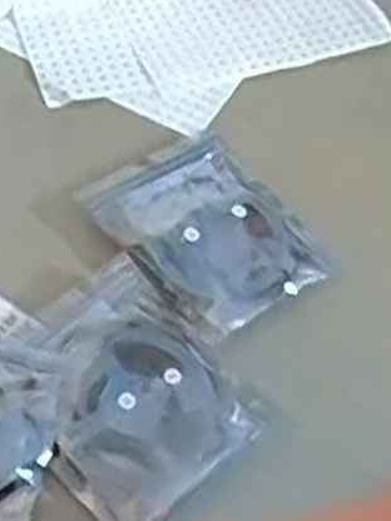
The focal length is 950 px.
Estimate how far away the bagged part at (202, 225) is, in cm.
66.8
